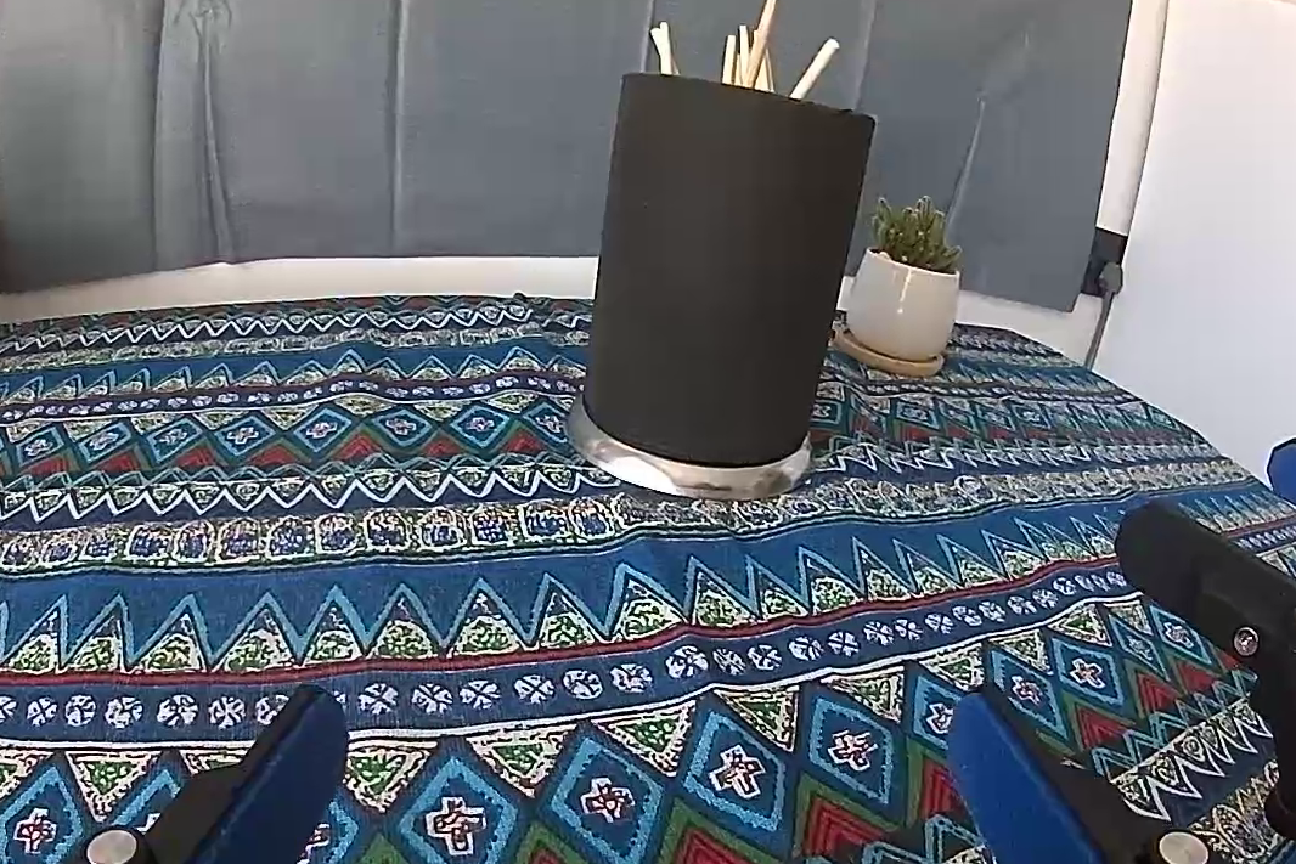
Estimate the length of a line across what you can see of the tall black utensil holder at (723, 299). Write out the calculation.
True span ≈ 9.9 cm
Opposite edges: (598, 269), (833, 313)
Apparent span = √((833 - 598)² + (313 - 269)²) = 239 px
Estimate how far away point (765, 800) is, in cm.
17.4
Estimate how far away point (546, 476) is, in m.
0.30
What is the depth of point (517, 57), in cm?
52.0
